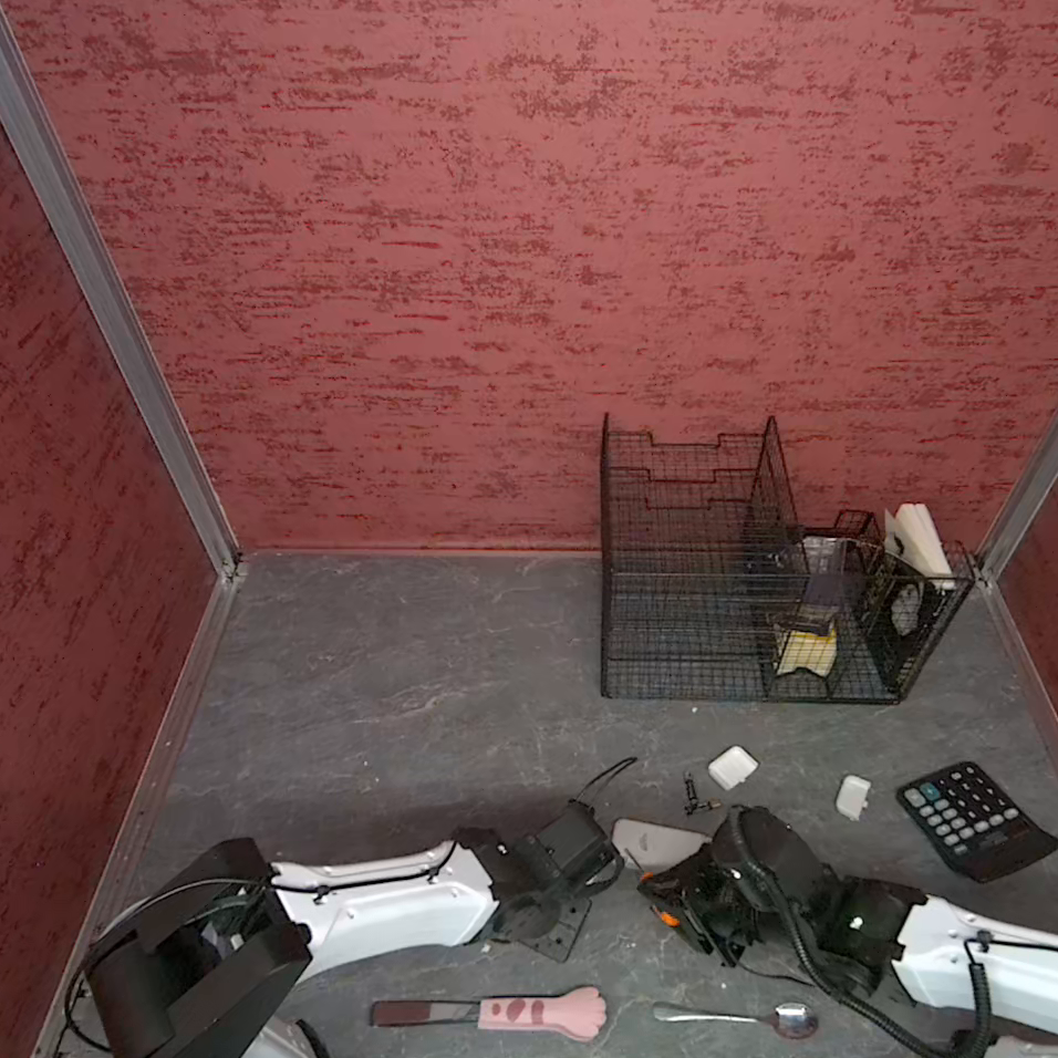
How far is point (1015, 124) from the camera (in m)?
0.809
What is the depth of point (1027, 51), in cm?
76.4
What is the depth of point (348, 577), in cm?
121.3
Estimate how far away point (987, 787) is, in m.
0.973
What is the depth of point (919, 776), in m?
0.997
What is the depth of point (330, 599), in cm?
118.4
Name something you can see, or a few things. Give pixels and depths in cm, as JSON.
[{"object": "pink cat paw knife", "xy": [581, 1013], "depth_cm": 79.5}, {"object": "metal spoon", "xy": [792, 1017], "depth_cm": 80.0}, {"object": "white papers in basket", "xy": [910, 531], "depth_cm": 99.3}, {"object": "black wire basket", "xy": [713, 588], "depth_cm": 120.5}, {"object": "black calculator", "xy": [965, 812], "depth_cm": 94.4}]
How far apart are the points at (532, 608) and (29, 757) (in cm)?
63.5
